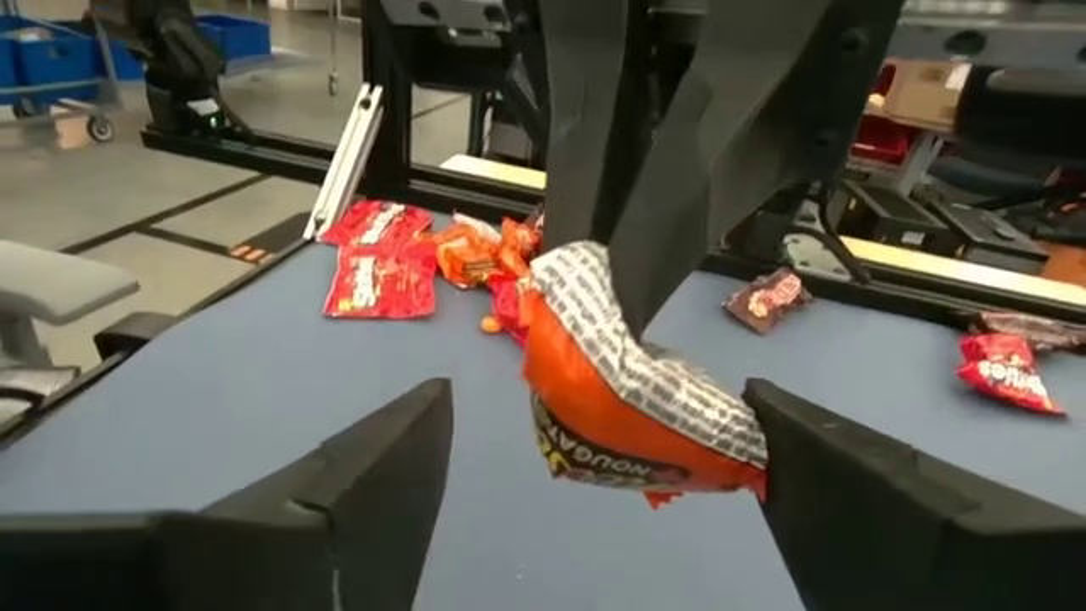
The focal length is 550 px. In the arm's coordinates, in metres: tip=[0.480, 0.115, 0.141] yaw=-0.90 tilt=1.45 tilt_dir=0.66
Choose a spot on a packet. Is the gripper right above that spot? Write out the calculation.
Packet: at (628, 404)
Spot straight below the gripper: (600, 400)
Error right in the image ≈ 0.000 m
Error up in the image ≈ -0.021 m
Image right, in the arm's axes = (cos(yaw), sin(yaw)) = (cos(-0.90), sin(-0.90)) = (0.622, -0.783)
Image up, in the arm's axes = (-sin(yaw), cos(yaw)) = (0.783, 0.622)
Move = error right · image right + error up · image up = 0.000 · (0.622, -0.783) + (-0.021) · (0.783, 0.622) = (-0.016, -0.013) m
Goal = tip + move = (0.480, 0.115) + (-0.016, -0.013) = (0.464, 0.102) m
Distance to move = √((-0.016)² + (-0.013)²) = 0.021 m
Lined up (within 0.02 m)? 0.021 ≥ 0.02, so no
